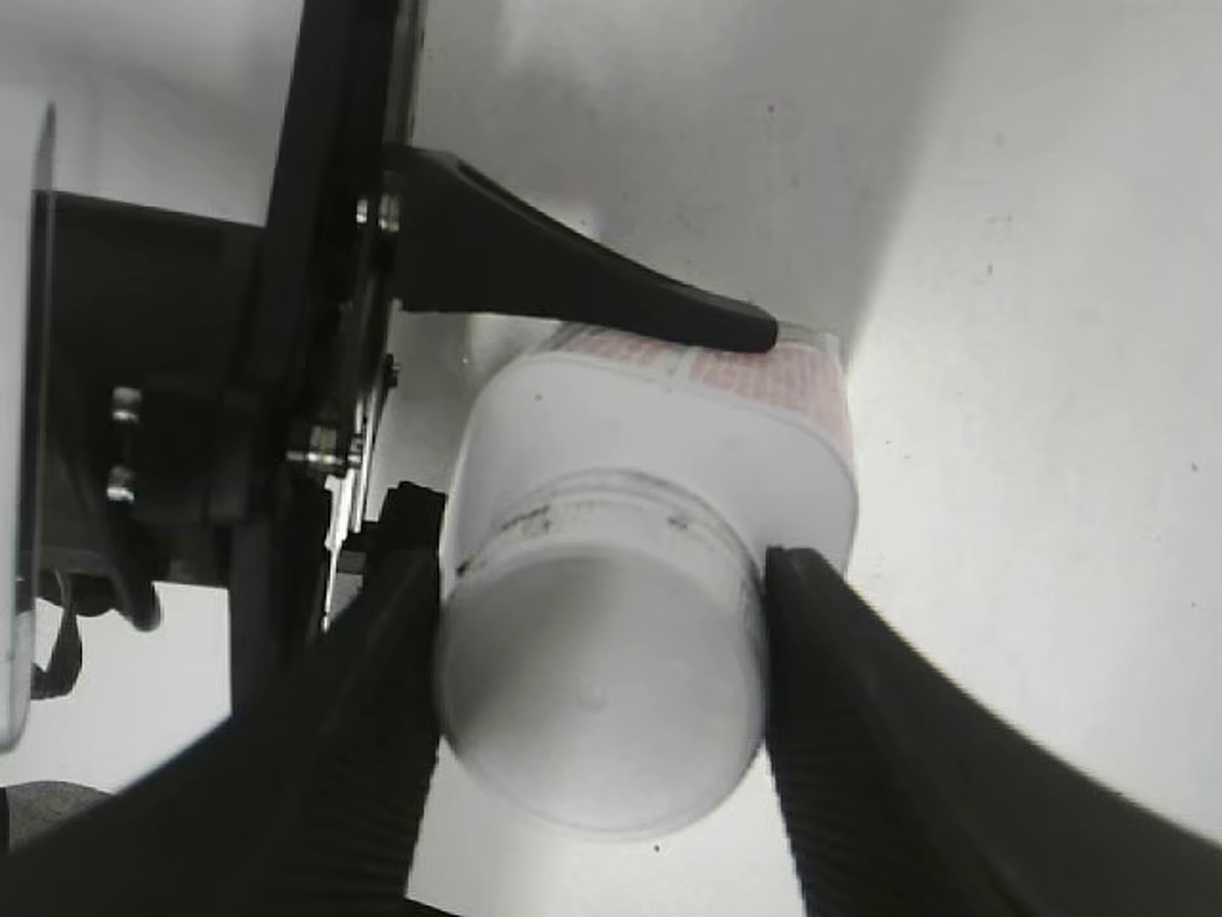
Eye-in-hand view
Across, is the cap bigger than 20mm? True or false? true
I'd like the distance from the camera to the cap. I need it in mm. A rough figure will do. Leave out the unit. 106
